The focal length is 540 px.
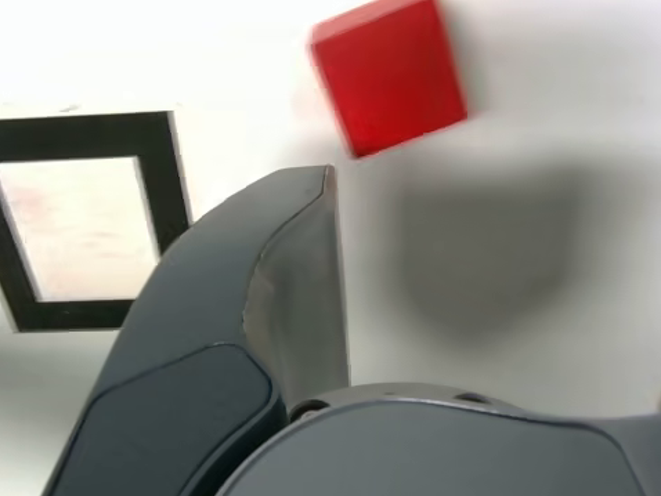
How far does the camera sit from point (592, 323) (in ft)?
0.844

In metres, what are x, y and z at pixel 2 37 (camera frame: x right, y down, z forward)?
(-0.122, -0.078, 0.194)

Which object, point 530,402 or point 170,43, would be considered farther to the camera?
point 530,402

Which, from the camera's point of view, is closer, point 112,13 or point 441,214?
point 112,13

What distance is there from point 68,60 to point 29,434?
0.214 meters

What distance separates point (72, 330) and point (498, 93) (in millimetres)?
223

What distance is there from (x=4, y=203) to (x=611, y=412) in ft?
1.027

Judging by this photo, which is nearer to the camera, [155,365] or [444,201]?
[155,365]

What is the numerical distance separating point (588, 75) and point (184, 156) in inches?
6.28

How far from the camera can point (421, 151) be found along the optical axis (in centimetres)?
21.5

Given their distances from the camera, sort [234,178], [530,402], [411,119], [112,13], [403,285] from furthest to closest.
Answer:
[530,402] → [403,285] → [234,178] → [112,13] → [411,119]

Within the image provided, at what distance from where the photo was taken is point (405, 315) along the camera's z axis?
0.841 ft

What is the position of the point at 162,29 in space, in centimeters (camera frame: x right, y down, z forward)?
(-6.1, -8.0, 19.2)

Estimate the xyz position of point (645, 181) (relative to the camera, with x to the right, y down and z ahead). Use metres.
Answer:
(0.130, -0.027, 0.220)

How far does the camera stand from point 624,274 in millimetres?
243

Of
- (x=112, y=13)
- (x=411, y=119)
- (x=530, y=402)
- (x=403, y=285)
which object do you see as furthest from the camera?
(x=530, y=402)

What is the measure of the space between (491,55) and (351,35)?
66 mm

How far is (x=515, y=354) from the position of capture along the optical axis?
0.267 metres

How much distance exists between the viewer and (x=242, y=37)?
0.193 metres

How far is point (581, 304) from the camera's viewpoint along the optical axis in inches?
9.91

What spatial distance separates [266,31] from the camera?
0.192 metres

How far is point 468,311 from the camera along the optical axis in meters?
0.254
